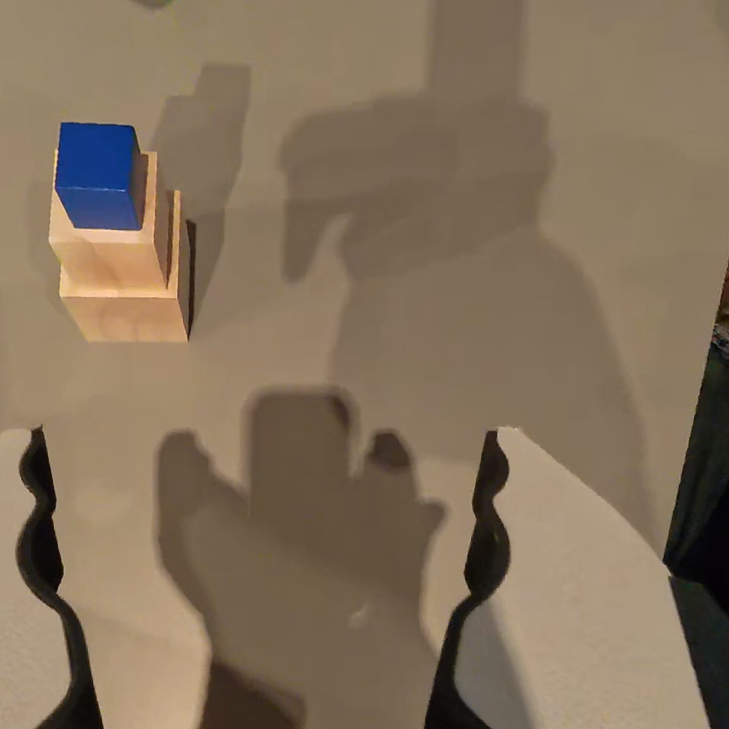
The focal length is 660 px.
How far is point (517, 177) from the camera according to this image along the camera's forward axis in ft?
1.27

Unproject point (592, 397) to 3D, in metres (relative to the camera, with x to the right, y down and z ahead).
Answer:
(0.110, 0.022, 0.351)

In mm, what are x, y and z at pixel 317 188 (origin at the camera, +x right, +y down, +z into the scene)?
(-29, -87, 367)

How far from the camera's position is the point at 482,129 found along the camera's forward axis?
1.296ft

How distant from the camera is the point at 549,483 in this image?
0.11m

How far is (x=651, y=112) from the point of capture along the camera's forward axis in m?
0.41

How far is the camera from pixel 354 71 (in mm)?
395

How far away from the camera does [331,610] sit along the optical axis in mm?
291

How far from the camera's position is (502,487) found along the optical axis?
0.351 ft

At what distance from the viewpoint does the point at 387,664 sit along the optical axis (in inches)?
11.31

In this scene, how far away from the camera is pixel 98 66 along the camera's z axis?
0.37 metres

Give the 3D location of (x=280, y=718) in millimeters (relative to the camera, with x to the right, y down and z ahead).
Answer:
(-38, 161, 270)
